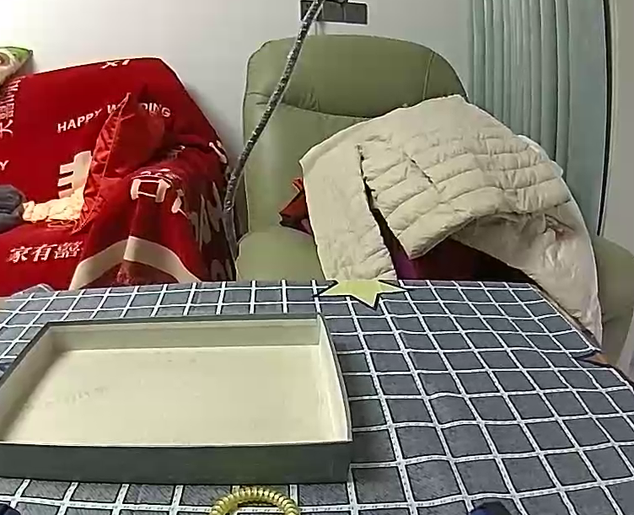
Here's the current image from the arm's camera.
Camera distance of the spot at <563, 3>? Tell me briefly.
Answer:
4.2 feet from the camera.
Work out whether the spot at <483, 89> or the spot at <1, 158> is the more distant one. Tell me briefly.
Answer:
The spot at <483, 89>, I'd say.
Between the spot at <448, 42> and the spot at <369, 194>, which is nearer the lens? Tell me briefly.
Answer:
The spot at <369, 194> is closer to the camera.
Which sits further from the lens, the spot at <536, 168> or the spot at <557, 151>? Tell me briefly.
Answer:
The spot at <557, 151>, it's more distant.
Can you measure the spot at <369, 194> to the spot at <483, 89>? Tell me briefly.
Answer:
approx 4.0 feet
